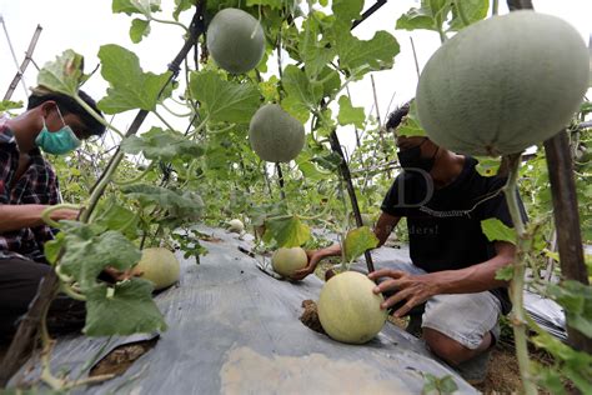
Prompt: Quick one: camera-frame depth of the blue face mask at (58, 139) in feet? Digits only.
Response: 4.0

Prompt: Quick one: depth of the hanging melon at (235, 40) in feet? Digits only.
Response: 2.7

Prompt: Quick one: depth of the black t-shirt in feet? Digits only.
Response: 4.5

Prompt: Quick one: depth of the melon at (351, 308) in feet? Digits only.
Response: 2.9

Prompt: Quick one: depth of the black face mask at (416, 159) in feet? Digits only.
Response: 4.3

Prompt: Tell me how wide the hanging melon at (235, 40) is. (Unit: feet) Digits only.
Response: 0.4

